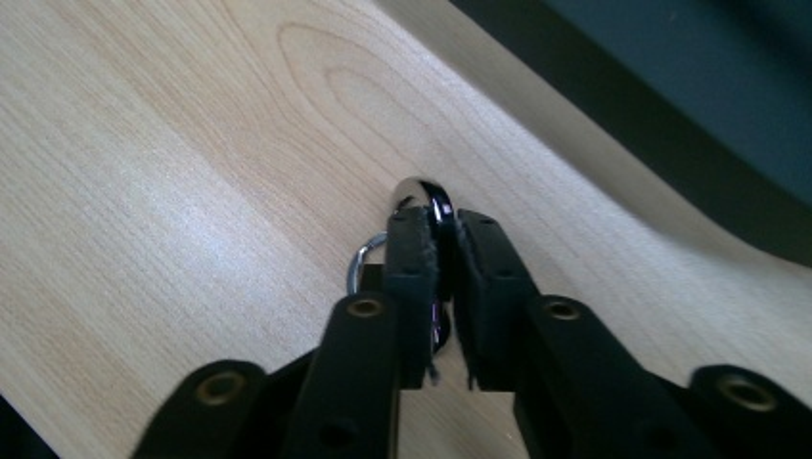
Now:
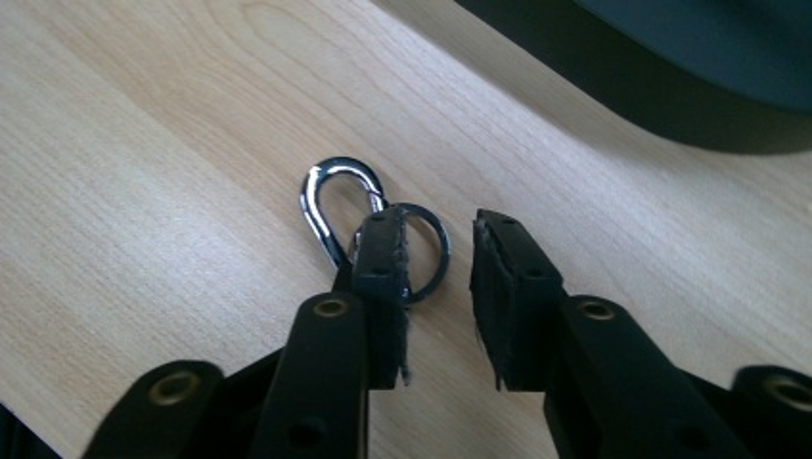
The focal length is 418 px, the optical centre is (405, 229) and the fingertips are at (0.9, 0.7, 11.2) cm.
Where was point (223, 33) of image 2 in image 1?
[303, 98]
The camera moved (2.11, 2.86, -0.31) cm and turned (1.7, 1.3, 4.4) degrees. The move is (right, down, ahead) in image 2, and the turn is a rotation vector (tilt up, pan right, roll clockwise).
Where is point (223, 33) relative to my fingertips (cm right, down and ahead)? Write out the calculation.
In image 1: (303, 98)
Lens distortion: small
Without the rotation = (303, 98) rotated by (-1.7, -1.3, -4.4) degrees = (285, 119)
Disparity in y = 119 - 33 = 86 px
Pixels from centre = 119 - 229 = -110 px
Depth = (focal length * move down - pixels from centre * move ahead) / disparity = (418 * 2.86 - (-110) * (-0.31)) / 86 = (1195.48 - 34.1) / 86 = 1161.38 / 86 = 13.5 cm
Right of the camera = (x - centre x) * depth / focal length = (223 - 405) * 13.5 / 418 = -5.9 cm
Down from the camera = (y - centre y) * depth / focal length = (33 - 229) * 13.5 / 418 = -6.3 cm
Offset = (right, down, depth) - fingertips = (-5.9, -6.3, 13.5) - (0.9, 0.7, 11.2) = (-6.8, -7.0, 2.3) cm
Would the fingertips close on that exact spot? no
